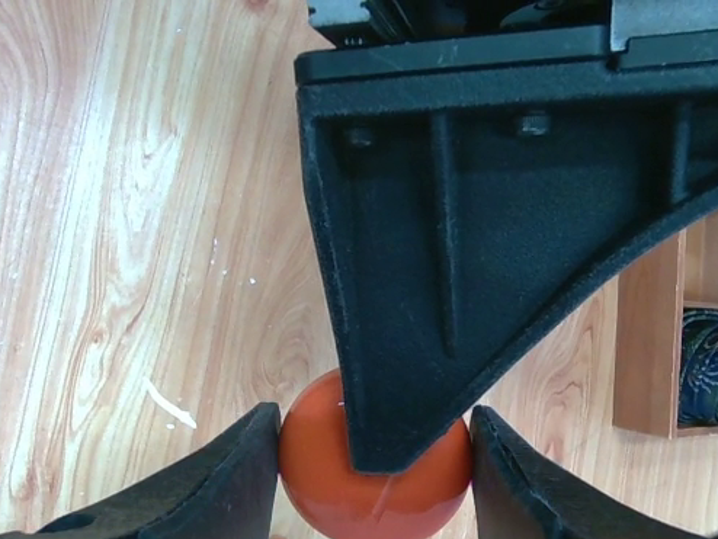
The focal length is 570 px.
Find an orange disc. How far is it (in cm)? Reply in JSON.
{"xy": [368, 512], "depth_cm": 13.7}
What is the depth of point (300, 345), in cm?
30.2
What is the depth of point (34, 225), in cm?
24.5
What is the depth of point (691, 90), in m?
0.081
